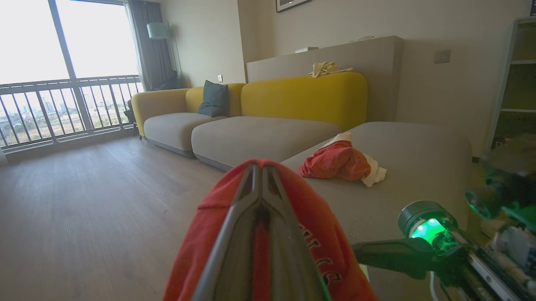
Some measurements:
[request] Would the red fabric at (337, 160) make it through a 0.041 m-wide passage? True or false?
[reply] False
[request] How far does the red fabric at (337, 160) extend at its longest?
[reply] 0.157 m
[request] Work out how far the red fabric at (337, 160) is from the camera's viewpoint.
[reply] 0.525 m
